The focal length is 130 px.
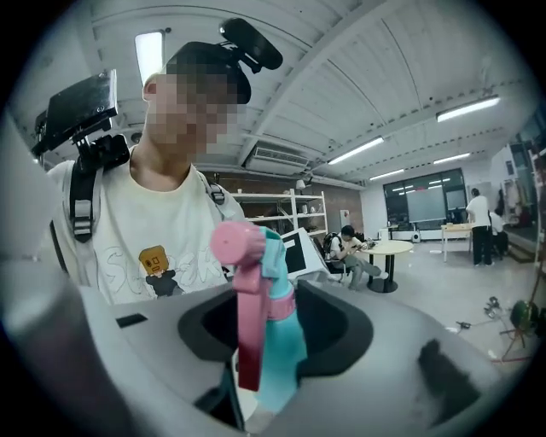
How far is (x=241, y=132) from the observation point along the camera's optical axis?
2123 mm

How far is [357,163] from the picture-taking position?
372.9 centimetres

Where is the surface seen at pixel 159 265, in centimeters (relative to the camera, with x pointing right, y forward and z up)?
(-20.7, 17.7, -8.1)

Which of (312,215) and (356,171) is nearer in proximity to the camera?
(312,215)

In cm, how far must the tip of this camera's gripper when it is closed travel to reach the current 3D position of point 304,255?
7.3

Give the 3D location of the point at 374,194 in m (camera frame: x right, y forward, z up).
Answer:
(4.236, 4.691, 1.085)

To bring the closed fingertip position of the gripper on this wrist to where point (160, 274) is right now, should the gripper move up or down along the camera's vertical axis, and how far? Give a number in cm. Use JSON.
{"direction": "down", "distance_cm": 4.5}

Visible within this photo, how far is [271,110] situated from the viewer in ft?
4.931

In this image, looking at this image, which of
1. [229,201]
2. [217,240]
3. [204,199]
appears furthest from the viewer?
[229,201]

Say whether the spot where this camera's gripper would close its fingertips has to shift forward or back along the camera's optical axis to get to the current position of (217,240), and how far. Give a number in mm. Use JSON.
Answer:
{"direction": "back", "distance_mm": 50}

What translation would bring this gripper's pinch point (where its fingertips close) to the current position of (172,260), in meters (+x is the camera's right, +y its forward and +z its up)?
(-0.186, 0.091, -0.024)

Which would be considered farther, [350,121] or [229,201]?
[350,121]

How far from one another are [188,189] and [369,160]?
491.2 cm

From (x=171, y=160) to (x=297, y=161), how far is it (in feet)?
10.544

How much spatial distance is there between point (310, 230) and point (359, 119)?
9.053 feet

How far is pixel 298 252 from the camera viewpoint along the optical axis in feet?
0.563

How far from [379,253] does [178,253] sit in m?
2.365

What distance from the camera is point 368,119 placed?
1.748 metres

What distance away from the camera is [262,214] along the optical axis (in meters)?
3.319

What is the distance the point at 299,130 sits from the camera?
2.216m

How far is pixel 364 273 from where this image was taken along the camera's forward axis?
8.737 ft

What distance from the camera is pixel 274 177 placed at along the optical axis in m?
3.538

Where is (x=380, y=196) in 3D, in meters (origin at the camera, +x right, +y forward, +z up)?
(4.411, 4.517, 0.958)

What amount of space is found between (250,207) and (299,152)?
1860mm

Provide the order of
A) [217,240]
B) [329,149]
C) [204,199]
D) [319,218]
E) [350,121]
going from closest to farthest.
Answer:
[217,240], [204,199], [350,121], [329,149], [319,218]

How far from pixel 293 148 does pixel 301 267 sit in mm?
3176

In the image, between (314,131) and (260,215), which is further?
(260,215)
